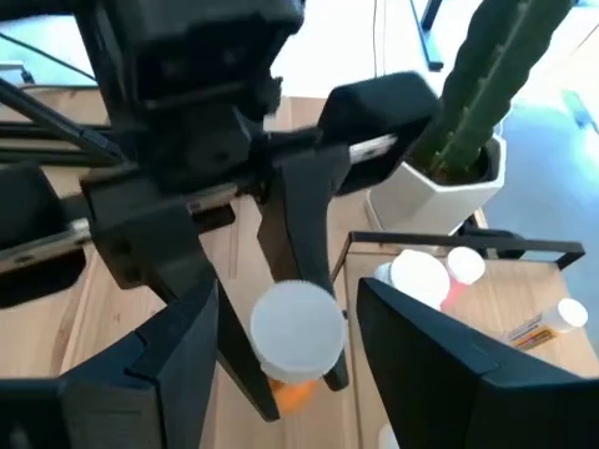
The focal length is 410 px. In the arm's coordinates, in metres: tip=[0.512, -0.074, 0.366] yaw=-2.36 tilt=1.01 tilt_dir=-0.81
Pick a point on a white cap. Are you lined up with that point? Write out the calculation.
White cap: pixel (296, 326)
Going straight down, the gripper lands at: (293, 295)
Error right in the picture ≈ 0.000 m
Error up in the picture ≈ -0.008 m
Picture right, in the arm's axes = (cos(yaw), sin(yaw)) = (cos(-2.36), sin(-2.36)) = (-0.710, -0.704)
Picture up, in the arm's axes = (-sin(yaw), cos(yaw)) = (0.704, -0.710)
Move = error right * picture right + error up * picture up = 0.000 * (-0.710, -0.704) + (-0.008) * (0.704, -0.710) = (-0.006, 0.006) m
Goal = tip + move = (0.512, -0.074) + (-0.006, 0.006) = (0.506, -0.068) m
Distance to move = sqrt((-0.006)^2 + 0.006^2) = 0.008 m
Lined up (within 0.02 m)? 0.008 < 0.02, so yes
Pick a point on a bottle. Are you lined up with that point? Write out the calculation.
Bottle: pixel (416, 275)
Going straight down, the gripper lands at: (293, 295)
Error right in the picture ≈ 0.100 m
Error up in the picture ≈ 0.084 m
Picture right, in the arm's axes = (cos(yaw), sin(yaw)) = (cos(-2.36), sin(-2.36)) = (-0.710, -0.704)
Picture up, in the arm's axes = (-sin(yaw), cos(yaw)) = (0.704, -0.710)
Move = error right * picture right + error up * picture up = 0.100 * (-0.710, -0.704) + 0.084 * (0.704, -0.710) = (-0.012, -0.130) m
Goal = tip + move = (0.512, -0.074) + (-0.012, -0.130) = (0.500, -0.204) m
Distance to move = sqrt((-0.012)^2 + (-0.130)^2) = 0.131 m
Lined up (within 0.02 m)? 0.131 >= 0.02, so no
